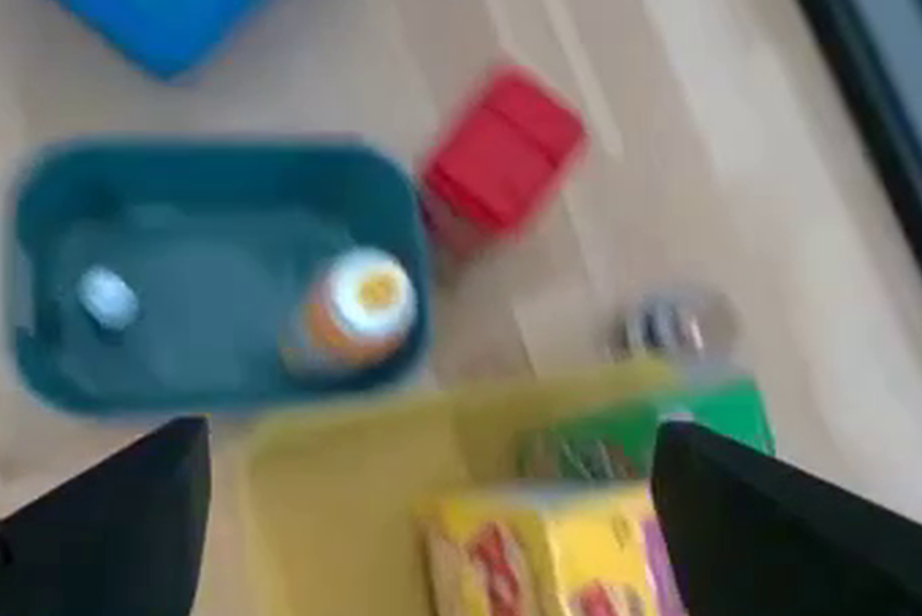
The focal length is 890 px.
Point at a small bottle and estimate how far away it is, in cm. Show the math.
Pixel: (107, 302)
Opposite edges: (83, 274), (131, 322)
Size in the image = √((131 - 83)² + (322 - 274)²) = 68 px
Physical size ≈ 2.5 cm
Distance = focal length × physical size / size in the image = 890 × 2.5 / 68 = 32.7 cm
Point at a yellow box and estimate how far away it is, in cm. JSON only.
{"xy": [551, 601], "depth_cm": 26.4}
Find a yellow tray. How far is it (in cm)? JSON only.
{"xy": [340, 614], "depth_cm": 36.5}
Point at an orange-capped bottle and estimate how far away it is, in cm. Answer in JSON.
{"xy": [362, 313], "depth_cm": 29.4}
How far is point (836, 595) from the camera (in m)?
0.073
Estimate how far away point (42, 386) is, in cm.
30.5
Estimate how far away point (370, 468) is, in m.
0.382
